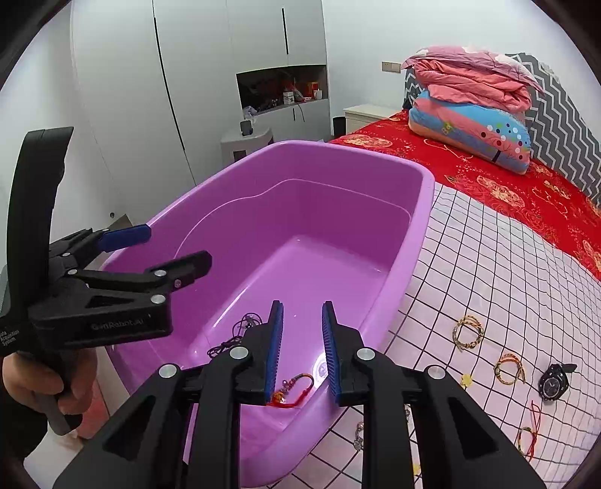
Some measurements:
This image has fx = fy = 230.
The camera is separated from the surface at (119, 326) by 7.7 cm.
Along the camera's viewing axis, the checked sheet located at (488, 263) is 36.5 cm out.
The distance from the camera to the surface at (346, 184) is 33.0 cm.
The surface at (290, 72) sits 181.3 cm from the camera.
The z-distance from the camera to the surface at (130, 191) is 110.5 cm.
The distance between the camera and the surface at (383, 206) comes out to 31.2 cm.
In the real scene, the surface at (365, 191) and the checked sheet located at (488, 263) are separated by 31.9 cm, point to point.
